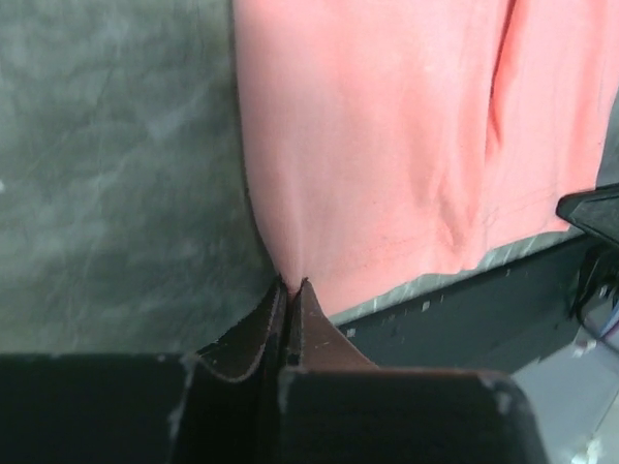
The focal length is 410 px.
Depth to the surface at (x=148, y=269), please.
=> approximately 12.5 centimeters
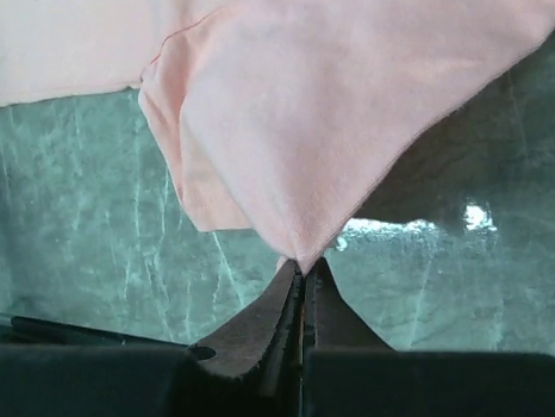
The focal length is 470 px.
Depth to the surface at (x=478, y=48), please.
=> approximately 15.1 centimeters
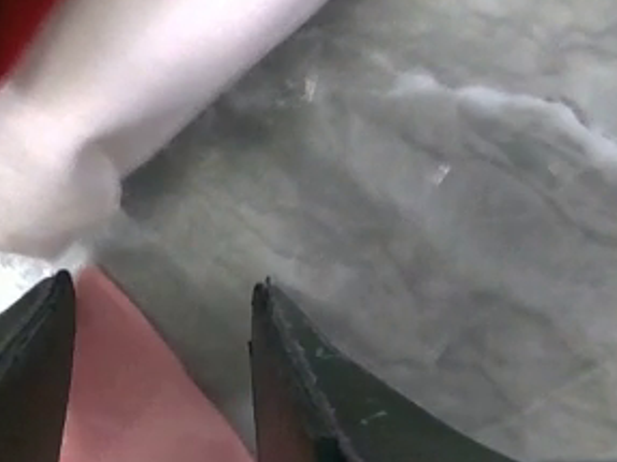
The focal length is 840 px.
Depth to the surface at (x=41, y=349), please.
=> approximately 11.3 centimeters
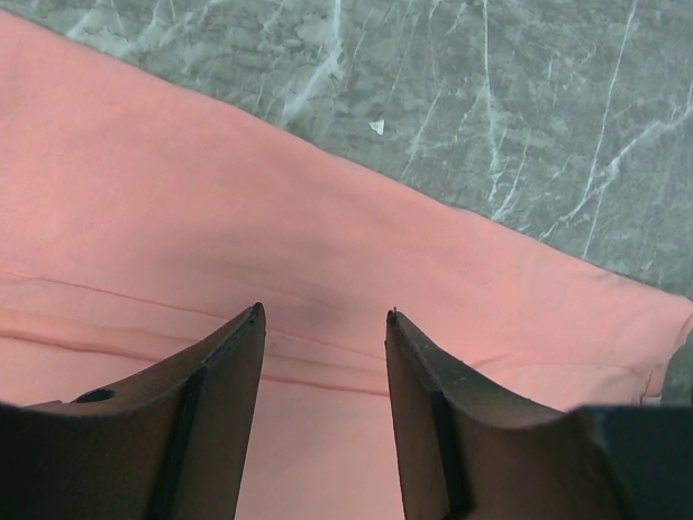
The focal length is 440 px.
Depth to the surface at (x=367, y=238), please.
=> approximately 24.4 centimeters
